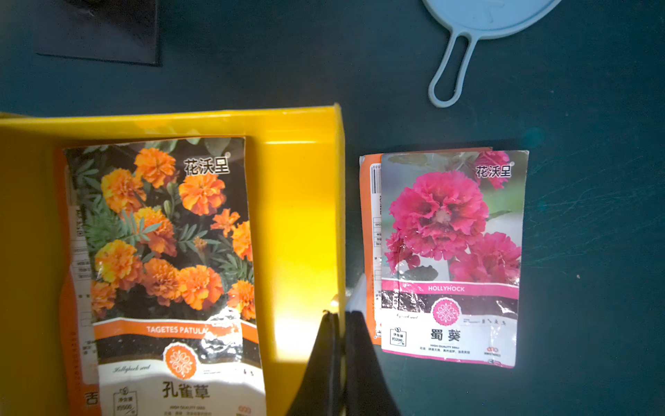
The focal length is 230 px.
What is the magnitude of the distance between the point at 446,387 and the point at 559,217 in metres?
0.18

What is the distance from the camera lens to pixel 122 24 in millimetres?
229

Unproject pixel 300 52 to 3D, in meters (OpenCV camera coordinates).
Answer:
(-0.028, -0.122, 0.209)

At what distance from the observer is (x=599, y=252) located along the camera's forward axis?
7.63 inches

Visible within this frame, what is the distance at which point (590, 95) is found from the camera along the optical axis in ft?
0.60

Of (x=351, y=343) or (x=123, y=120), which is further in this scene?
(x=123, y=120)

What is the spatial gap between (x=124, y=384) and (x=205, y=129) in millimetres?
159

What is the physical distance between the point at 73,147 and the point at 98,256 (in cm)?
6.5

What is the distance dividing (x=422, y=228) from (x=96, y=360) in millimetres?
244

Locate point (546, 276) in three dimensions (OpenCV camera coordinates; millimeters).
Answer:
(186, 63, 202)

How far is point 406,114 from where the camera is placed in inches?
7.98

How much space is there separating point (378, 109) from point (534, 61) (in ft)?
0.41

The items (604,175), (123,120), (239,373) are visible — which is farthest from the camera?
(604,175)

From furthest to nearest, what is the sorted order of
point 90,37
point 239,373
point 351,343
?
point 90,37 → point 239,373 → point 351,343

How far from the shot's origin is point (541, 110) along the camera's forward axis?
18.8 centimetres

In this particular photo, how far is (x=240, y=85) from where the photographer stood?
22.0 centimetres

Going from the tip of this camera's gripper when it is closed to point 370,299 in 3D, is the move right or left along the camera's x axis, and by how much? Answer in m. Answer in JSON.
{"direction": "right", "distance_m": 0.032}

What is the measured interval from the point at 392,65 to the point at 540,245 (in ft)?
0.63

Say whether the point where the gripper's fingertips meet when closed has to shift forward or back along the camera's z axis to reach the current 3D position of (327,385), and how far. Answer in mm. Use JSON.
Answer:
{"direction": "back", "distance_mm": 34}

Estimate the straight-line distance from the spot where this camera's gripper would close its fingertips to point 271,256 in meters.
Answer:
0.07

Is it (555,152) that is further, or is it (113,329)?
(555,152)

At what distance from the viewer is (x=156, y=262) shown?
0.470 feet

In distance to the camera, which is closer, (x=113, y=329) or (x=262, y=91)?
(x=113, y=329)

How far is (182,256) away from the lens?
14.2cm

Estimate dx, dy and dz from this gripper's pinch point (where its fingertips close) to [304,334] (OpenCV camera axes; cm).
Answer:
(-2.2, 2.7, 4.9)

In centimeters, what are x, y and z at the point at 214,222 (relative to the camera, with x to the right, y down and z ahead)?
(-7.0, 1.3, 14.0)

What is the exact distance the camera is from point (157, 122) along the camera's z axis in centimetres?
12.3
